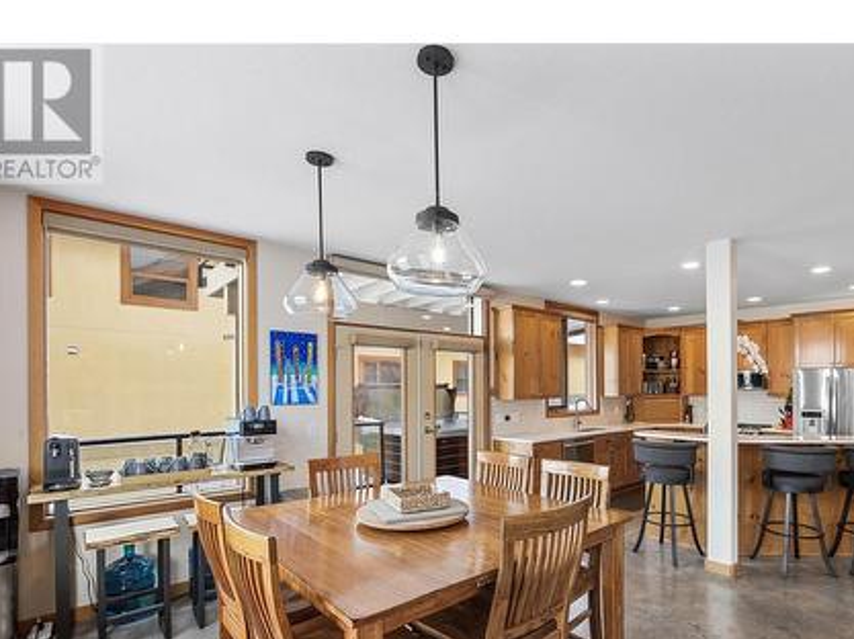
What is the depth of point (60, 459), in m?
2.625
